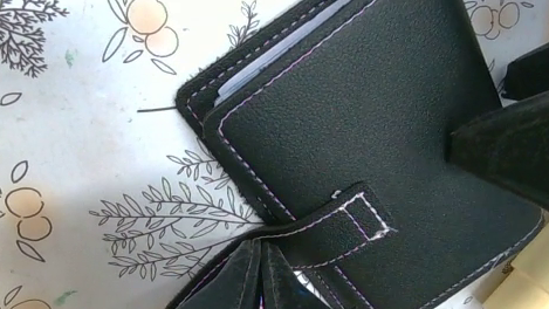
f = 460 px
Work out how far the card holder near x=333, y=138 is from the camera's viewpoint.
It's roughly 5.0 inches from the lens.

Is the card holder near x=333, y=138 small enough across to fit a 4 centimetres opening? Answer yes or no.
No

